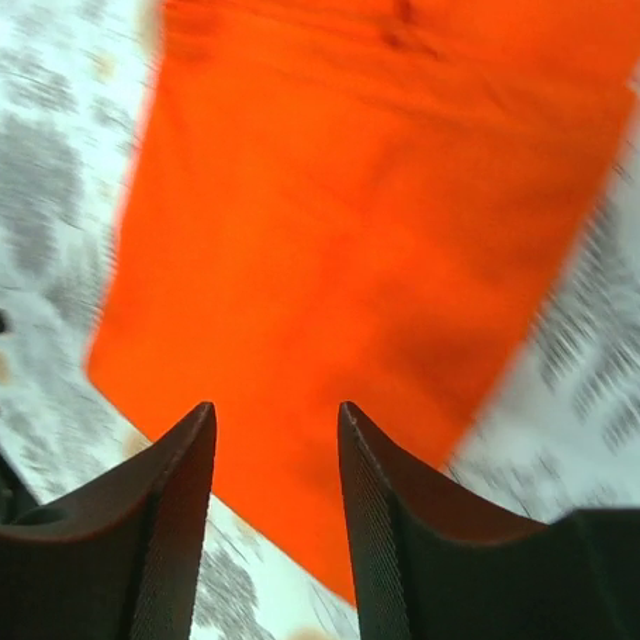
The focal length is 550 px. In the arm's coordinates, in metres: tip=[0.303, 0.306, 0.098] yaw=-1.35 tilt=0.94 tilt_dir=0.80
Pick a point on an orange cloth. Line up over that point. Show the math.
Orange cloth: at (372, 175)
Spot straight below the gripper: (392, 375)
Offset right in the picture ≈ -0.007 m
Offset up in the picture ≈ 0.072 m
Picture right, in the arm's axes = (cos(yaw), sin(yaw)) = (cos(-1.35), sin(-1.35)) = (0.219, -0.976)
Picture up, in the arm's axes = (-sin(yaw), cos(yaw)) = (0.976, 0.219)
Move = offset right × picture right + offset up × picture up = -0.007 × (0.219, -0.976) + 0.072 × (0.976, 0.219) = (0.069, 0.023) m
Goal = tip + move = (0.303, 0.306) + (0.069, 0.023) = (0.372, 0.329) m
Distance to move = √(0.069² + 0.023²) = 0.073 m
Lined up to begin with (within 0.02 m)? 0.073 ≥ 0.02, so no
